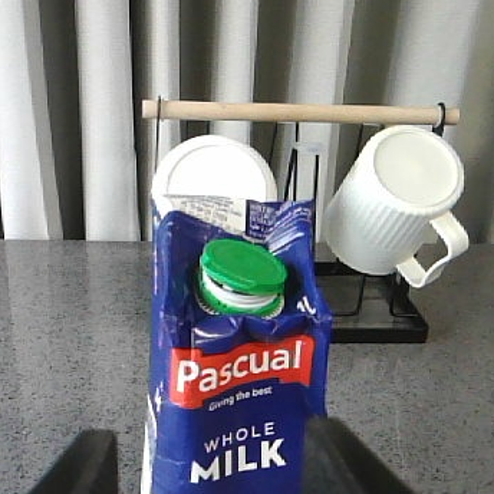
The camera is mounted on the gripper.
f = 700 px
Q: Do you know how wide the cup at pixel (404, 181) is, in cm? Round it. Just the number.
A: 10
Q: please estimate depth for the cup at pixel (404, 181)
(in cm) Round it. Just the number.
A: 49
